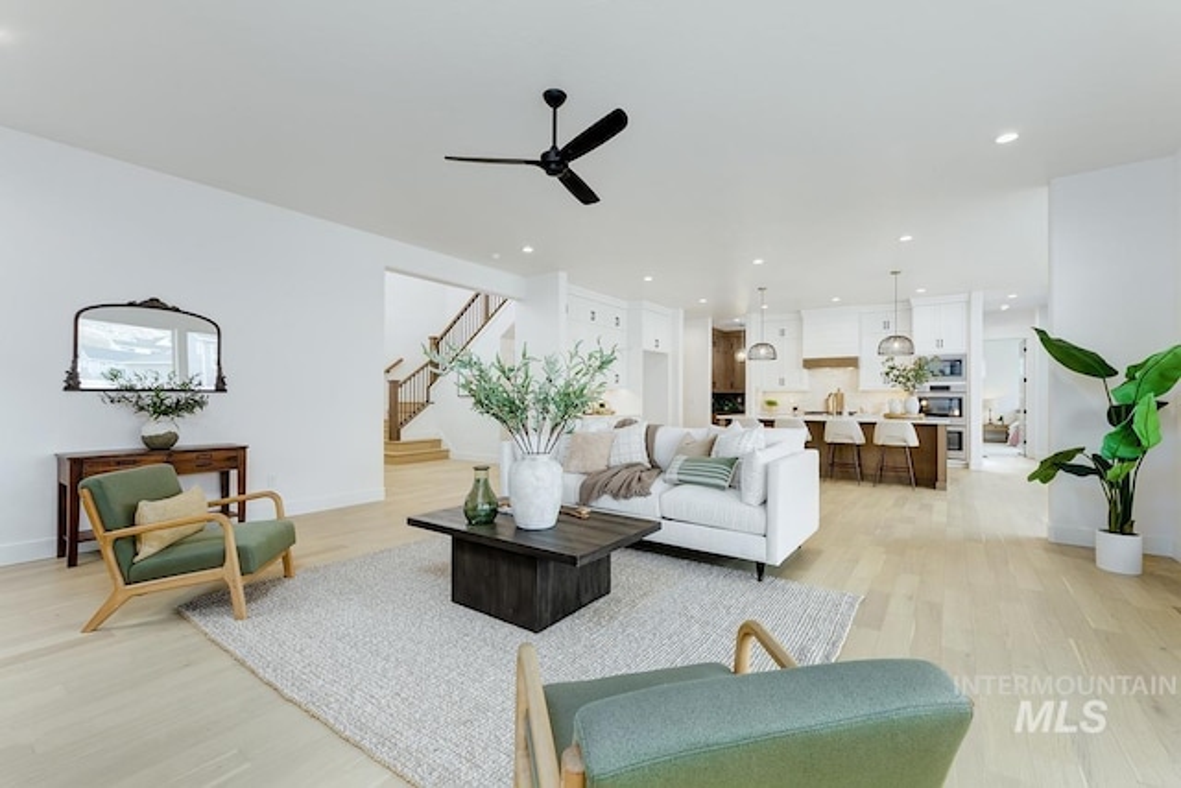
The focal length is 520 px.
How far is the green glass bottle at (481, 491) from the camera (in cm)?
293.8
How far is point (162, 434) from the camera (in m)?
3.92
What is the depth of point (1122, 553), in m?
3.46
